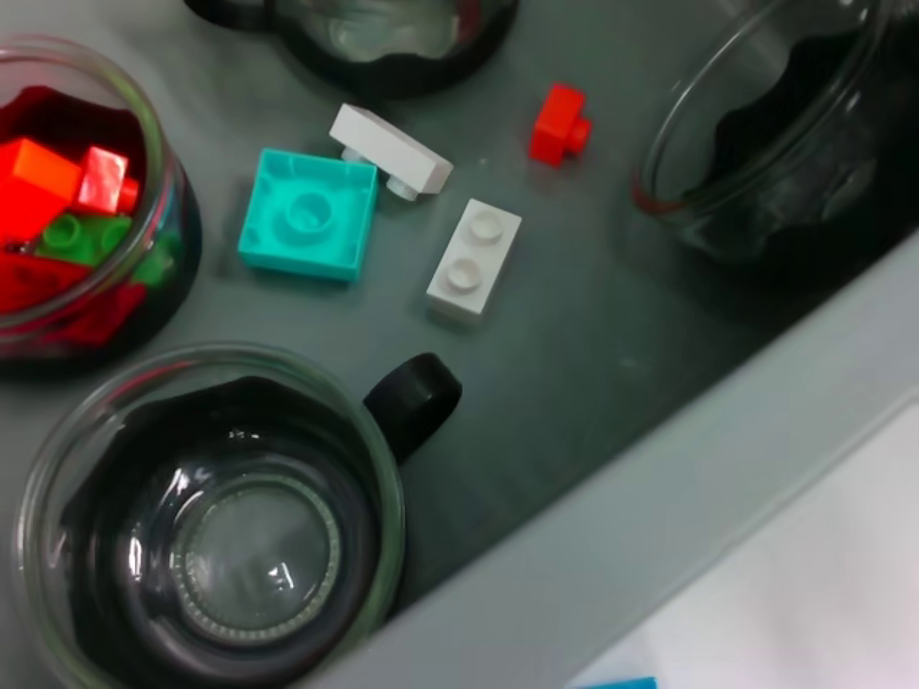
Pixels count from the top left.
I'm wondering whether the glossy turquoise block is less wide than 0.063 m. Answer: Yep
